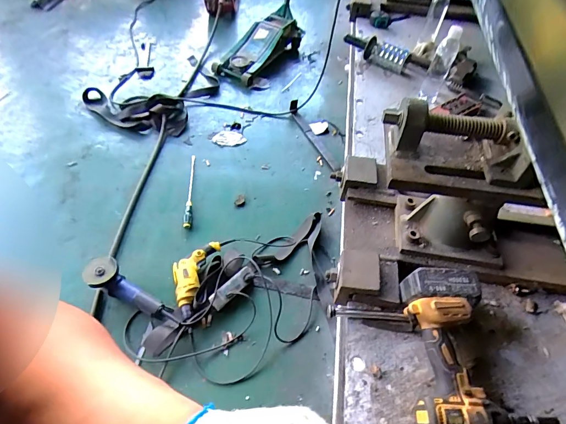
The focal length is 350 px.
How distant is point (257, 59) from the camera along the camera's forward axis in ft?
6.487

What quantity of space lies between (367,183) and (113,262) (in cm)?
85.7

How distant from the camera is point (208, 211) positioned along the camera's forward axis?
1.406 m

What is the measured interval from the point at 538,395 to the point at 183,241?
1100 mm

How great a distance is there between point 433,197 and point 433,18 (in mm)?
820

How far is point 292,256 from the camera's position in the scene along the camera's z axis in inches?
50.59

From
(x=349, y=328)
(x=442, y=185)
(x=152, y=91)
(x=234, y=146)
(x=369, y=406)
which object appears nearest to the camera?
(x=442, y=185)

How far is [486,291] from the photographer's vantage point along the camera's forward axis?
678 millimetres

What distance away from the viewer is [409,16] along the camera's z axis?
1334mm

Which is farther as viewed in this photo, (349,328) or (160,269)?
(160,269)

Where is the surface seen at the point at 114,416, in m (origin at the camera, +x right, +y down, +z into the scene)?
(-0.105, 0.127, 0.220)

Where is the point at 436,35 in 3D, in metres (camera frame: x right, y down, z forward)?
(0.514, -0.594, 1.189)

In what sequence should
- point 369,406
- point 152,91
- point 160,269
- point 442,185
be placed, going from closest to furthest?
point 442,185
point 369,406
point 160,269
point 152,91

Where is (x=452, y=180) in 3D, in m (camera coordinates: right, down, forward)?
(0.242, -0.044, 0.504)

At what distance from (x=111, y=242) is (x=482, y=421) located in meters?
1.301

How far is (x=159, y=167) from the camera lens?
154.2 centimetres

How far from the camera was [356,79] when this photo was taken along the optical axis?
1.097 m

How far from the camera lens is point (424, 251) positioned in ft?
2.209

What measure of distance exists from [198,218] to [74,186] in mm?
580

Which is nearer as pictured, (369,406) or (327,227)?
(369,406)

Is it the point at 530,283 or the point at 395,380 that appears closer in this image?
the point at 395,380

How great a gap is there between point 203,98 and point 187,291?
1115mm

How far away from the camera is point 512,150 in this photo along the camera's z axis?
0.499 meters
